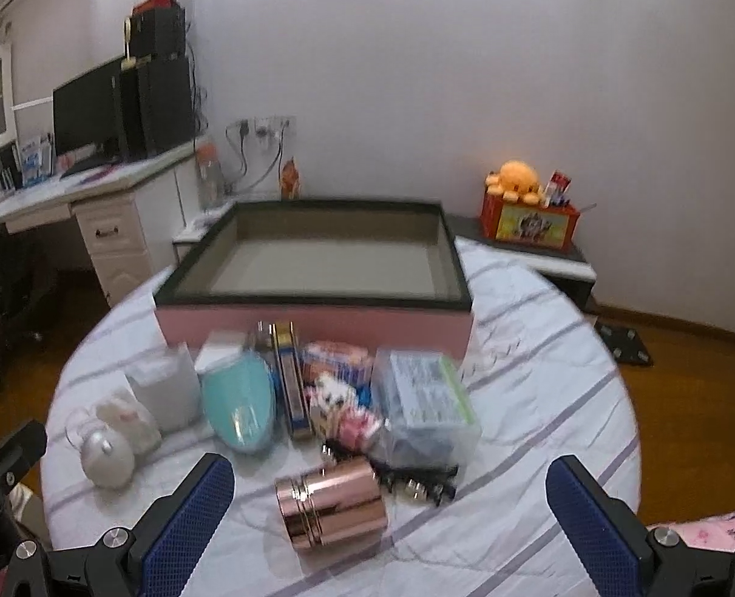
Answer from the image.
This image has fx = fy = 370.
**Camera distance of pixel (551, 262) in centimetres?**
114.4 centimetres

**Find the distance between pixel (70, 313) and the camera. Use centimetres.**
158.4 centimetres

**From the camera, how far is pixel (130, 209) in centimetres?**
97.5 centimetres

**Distance between pixel (551, 262) and pixel (130, 209) please
Use centimetres.**
136.3 centimetres

**How far from the camera would you say pixel (687, 337) is in centimetres?**
148.1 centimetres

**Please report the distance between the lens and pixel (377, 137). Use centimetres.**
130.8 centimetres

**Estimate depth: pixel (135, 432). Use centimetres.**
21.1 centimetres

